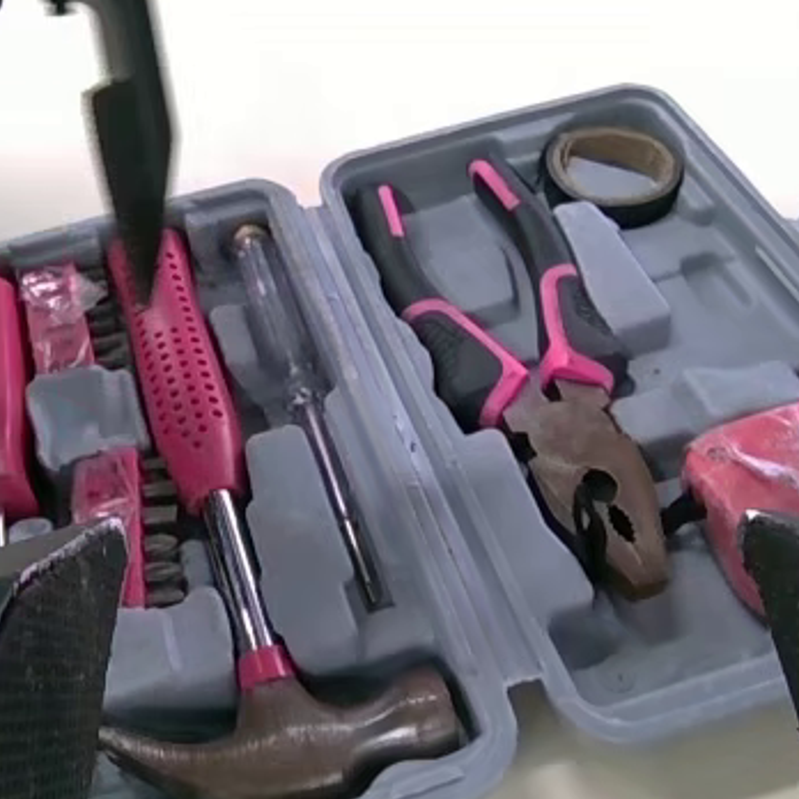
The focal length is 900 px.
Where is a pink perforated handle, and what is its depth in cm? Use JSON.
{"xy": [180, 373], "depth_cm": 24.1}
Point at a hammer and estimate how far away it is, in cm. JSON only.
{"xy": [297, 751], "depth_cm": 18.1}
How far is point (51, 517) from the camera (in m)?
0.227
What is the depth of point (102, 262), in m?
0.281
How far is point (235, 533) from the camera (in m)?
0.215
